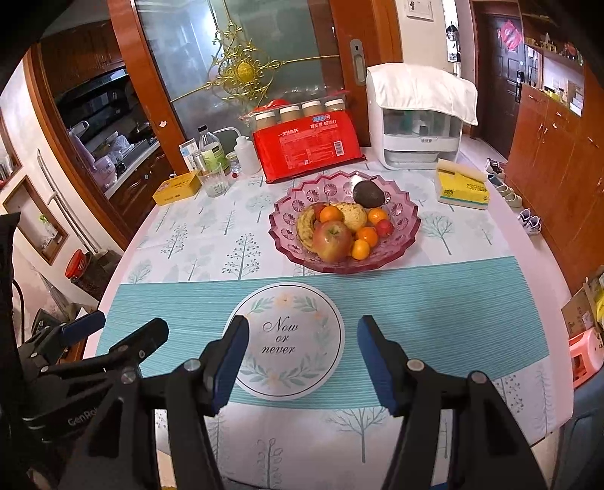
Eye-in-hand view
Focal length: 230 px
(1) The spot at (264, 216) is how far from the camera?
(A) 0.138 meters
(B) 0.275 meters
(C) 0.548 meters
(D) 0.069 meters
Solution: (C)
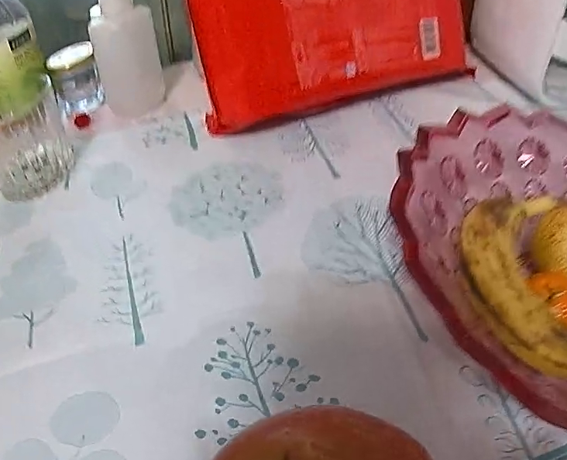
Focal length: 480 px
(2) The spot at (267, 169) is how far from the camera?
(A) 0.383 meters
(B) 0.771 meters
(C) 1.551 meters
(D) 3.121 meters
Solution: (A)
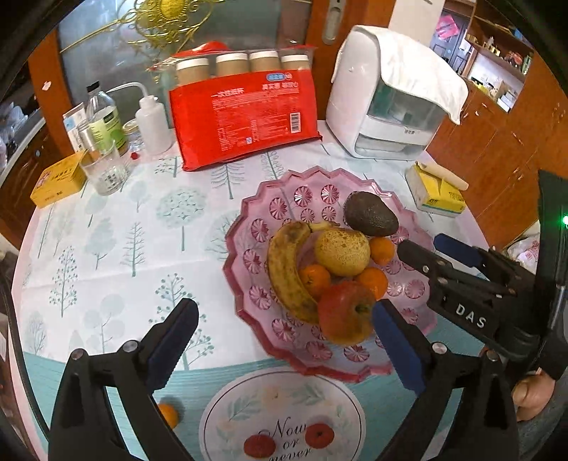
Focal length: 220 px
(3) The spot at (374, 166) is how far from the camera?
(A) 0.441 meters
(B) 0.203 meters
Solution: (A)
